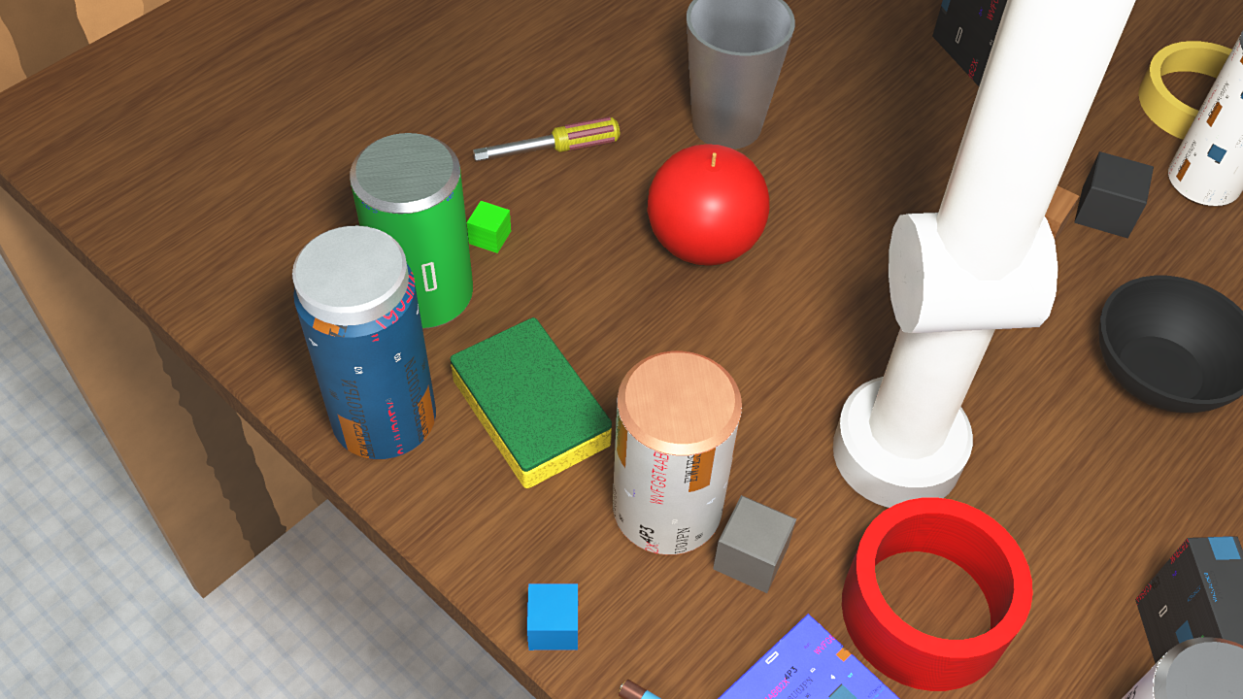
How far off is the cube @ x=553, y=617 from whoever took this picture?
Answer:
687 millimetres
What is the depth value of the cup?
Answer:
871 millimetres
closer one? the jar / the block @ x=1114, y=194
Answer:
the jar
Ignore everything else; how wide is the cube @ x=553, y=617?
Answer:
27 millimetres
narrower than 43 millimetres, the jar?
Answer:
nope
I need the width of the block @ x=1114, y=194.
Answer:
44 millimetres
